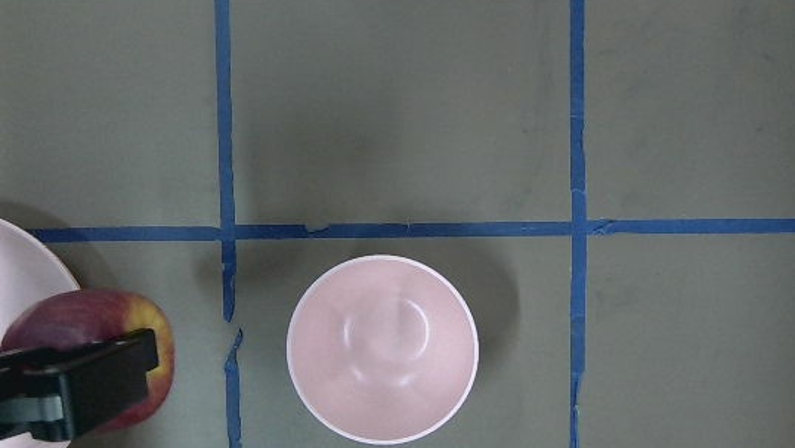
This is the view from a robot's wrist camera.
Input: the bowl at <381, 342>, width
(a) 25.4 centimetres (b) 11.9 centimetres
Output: b
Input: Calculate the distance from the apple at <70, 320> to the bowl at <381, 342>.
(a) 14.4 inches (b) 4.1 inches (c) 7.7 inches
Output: c
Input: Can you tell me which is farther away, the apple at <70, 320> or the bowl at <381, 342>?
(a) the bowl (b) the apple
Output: a
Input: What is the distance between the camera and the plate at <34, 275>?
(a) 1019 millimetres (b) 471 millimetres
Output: b
